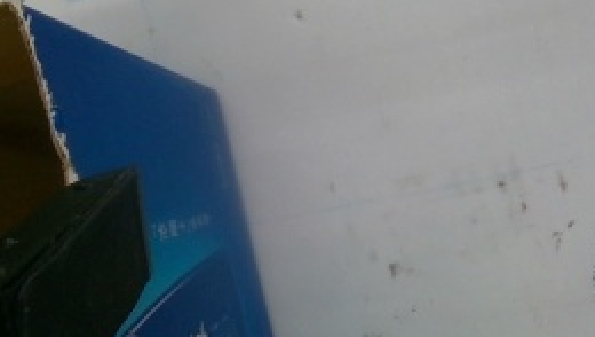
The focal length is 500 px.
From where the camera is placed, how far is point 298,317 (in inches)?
11.55

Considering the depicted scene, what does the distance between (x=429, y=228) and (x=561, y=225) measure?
0.071 m

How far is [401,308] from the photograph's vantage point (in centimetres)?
28.2

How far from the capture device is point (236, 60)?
0.974 feet

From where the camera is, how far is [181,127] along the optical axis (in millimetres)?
235

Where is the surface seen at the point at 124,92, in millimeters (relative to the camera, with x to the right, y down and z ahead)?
(-65, -29, 190)

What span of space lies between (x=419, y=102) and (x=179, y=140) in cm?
13.5

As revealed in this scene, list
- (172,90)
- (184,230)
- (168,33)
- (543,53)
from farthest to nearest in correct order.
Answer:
(168,33)
(543,53)
(172,90)
(184,230)

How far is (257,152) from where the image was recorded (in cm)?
29.6

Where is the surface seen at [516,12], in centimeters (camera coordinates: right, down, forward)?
(12.1, -8.6, 26.7)

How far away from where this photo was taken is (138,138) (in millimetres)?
192

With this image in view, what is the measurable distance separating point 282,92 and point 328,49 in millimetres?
37

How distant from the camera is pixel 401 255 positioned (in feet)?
0.924

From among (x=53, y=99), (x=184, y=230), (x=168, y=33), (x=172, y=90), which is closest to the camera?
(x=53, y=99)

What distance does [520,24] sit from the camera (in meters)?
0.266

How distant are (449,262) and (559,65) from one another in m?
0.124

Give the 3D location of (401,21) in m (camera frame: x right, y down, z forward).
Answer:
(0.060, -0.084, 0.279)

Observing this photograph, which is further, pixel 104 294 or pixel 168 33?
pixel 168 33

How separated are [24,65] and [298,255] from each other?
0.560 ft

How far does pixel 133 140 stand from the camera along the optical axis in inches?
7.44

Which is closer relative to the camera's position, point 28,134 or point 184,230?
point 184,230

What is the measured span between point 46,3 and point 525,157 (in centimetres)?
30.7

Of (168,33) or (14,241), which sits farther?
(168,33)
